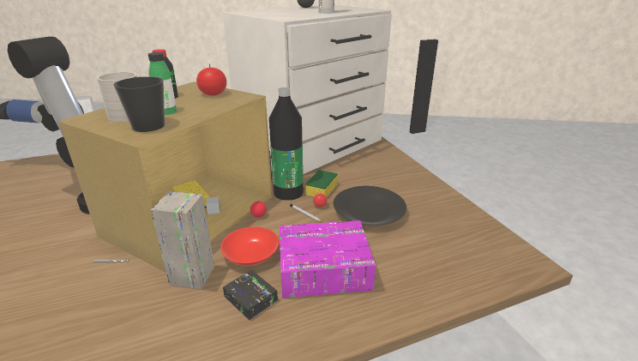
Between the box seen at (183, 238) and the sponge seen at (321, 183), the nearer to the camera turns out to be the box.
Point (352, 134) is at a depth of 133 cm.
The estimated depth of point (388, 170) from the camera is 127 cm.
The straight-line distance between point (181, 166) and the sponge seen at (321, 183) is 41 cm.
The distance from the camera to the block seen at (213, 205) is 103 cm.
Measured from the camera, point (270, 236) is 93 cm away.
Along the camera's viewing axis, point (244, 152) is 110 cm out.
